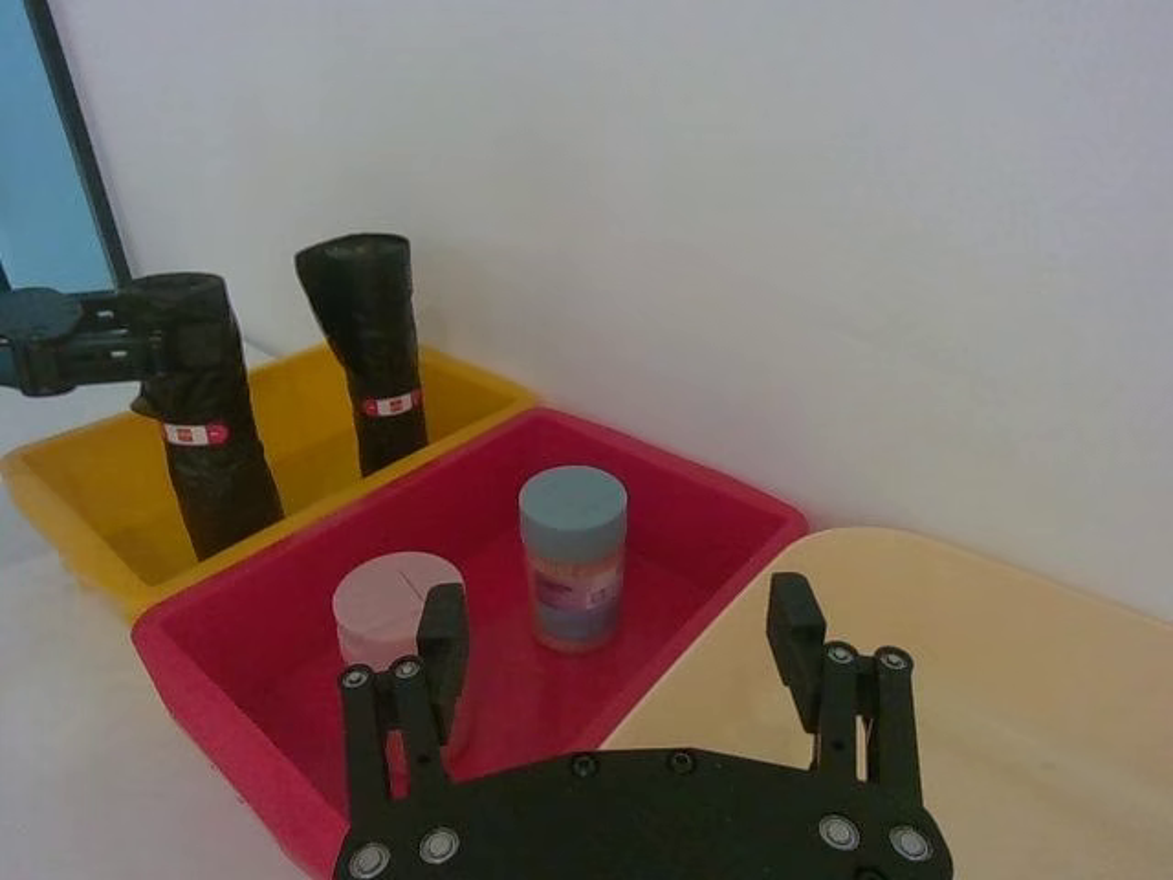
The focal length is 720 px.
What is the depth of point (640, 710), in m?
0.233
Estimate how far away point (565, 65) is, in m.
0.339
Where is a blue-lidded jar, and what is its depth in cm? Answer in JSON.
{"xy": [572, 505], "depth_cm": 31.8}
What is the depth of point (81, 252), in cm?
82.4
